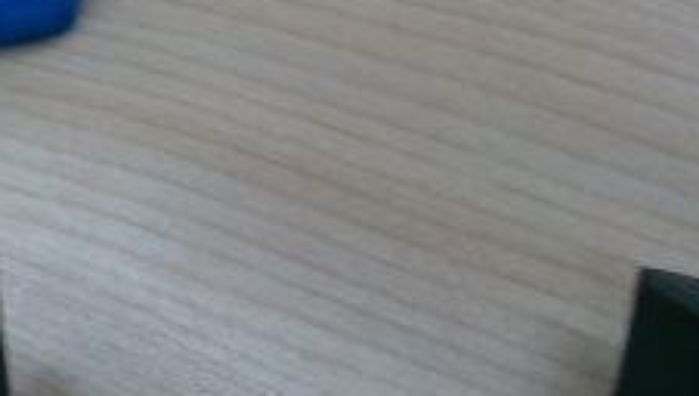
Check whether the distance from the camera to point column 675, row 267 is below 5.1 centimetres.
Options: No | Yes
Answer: No
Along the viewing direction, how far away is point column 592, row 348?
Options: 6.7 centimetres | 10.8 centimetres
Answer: 10.8 centimetres
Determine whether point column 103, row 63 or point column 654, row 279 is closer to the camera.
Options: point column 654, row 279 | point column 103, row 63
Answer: point column 654, row 279
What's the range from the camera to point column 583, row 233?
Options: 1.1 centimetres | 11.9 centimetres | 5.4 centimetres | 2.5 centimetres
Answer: 11.9 centimetres
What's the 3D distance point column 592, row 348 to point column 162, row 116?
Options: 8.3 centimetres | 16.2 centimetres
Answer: 8.3 centimetres
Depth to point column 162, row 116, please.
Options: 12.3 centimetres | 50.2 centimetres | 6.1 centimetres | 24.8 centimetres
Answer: 12.3 centimetres
